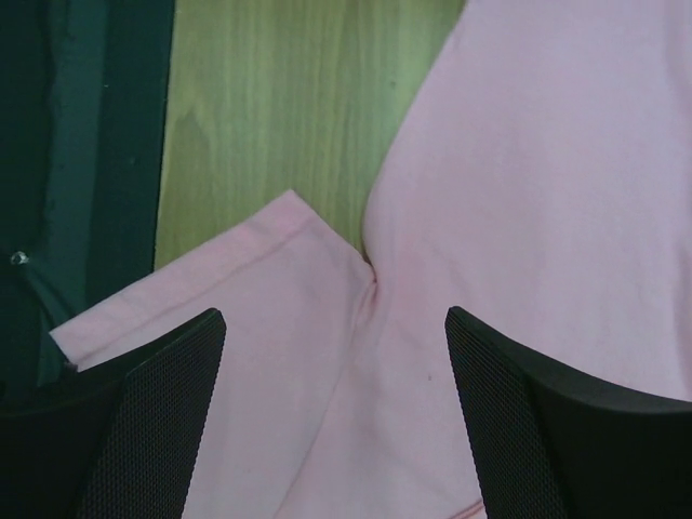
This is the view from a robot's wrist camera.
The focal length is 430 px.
Prompt: How far does the camera sit from the point at column 94, row 340?
Response: 252 mm

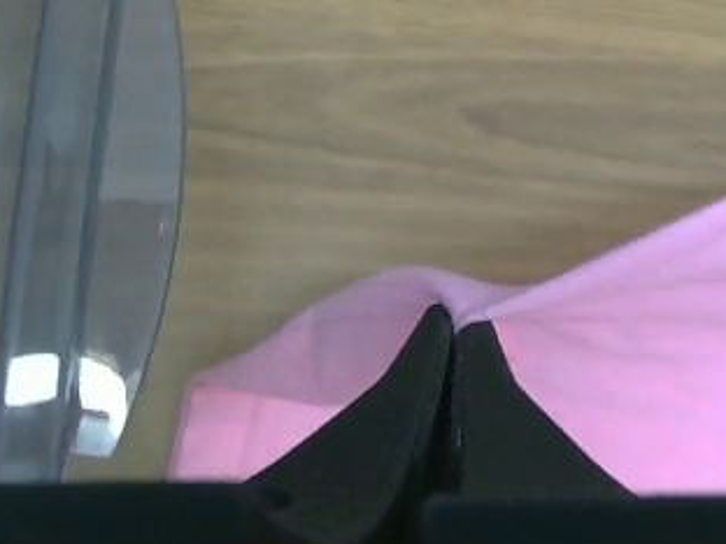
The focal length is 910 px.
Prompt: How far does the camera sit from the point at column 401, row 317?
Response: 263 mm

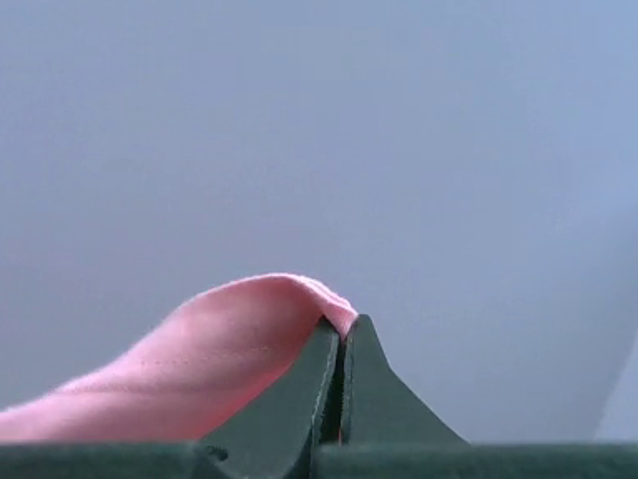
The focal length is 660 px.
Prompt: How far does the camera sit from the point at column 397, row 358?
Response: 759 mm

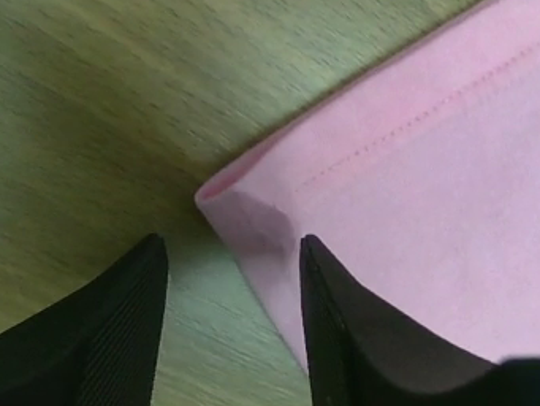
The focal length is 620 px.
Prompt: How far does the camera sit from the point at column 455, row 276?
Response: 180 mm

